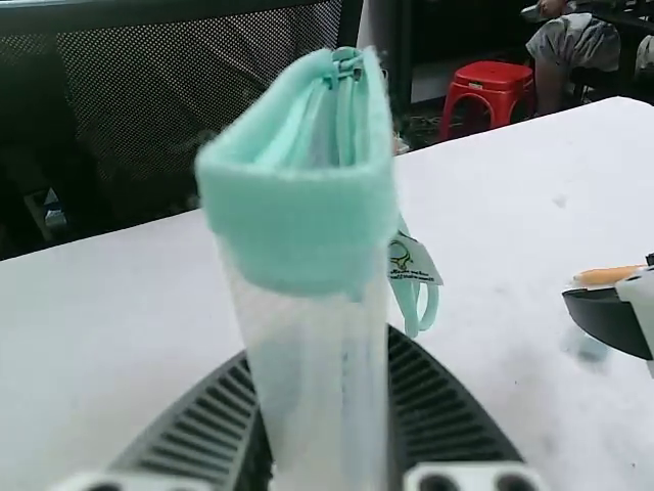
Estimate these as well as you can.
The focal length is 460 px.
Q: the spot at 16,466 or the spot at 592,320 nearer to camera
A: spot at 592,320
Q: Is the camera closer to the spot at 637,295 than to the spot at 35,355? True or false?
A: true
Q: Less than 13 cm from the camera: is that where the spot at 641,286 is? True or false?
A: false
